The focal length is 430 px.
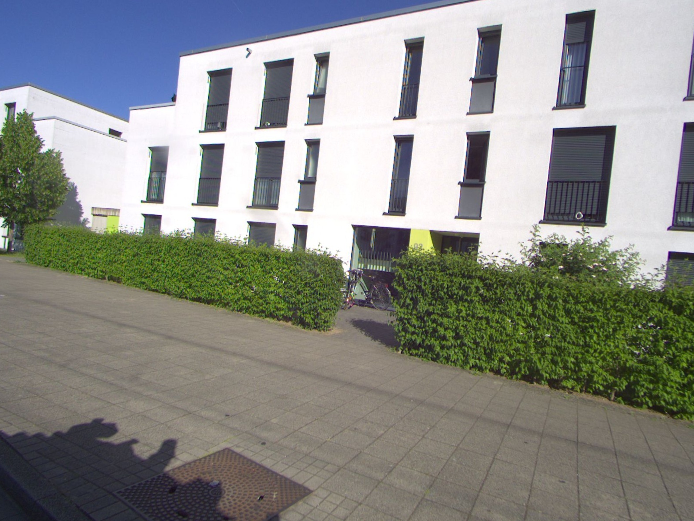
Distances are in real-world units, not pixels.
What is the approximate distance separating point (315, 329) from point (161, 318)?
2840 mm

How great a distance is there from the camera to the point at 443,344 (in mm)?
6643

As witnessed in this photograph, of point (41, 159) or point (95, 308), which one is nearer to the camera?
point (95, 308)

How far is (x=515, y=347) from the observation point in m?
6.04

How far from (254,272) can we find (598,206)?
27.8 feet

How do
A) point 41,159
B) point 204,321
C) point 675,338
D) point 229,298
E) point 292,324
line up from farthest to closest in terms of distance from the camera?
point 41,159 > point 229,298 > point 292,324 > point 204,321 > point 675,338

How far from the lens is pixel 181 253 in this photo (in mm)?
10993

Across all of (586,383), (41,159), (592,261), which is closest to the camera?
(586,383)

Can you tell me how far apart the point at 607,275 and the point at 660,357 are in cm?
179

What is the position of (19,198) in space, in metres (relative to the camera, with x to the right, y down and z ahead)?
(-14.71, -2.65, 19.82)

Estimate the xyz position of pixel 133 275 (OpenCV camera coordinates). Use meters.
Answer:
(-6.09, 0.42, 12.46)

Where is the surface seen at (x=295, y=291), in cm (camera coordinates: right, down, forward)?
(-101, 60, 855)

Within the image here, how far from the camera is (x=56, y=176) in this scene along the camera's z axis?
2071 centimetres

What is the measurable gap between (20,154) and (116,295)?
1433 cm

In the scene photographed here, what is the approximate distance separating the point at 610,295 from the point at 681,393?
1320 mm

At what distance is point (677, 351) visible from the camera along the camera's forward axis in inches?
196

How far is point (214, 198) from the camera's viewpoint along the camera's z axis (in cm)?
1727

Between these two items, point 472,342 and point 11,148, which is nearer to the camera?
point 472,342

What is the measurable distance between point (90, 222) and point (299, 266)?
21.7 metres

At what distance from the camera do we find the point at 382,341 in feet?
26.0

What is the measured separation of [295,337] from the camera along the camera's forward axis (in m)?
7.40

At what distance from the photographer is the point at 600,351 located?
17.9 feet

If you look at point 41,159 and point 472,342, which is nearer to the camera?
point 472,342
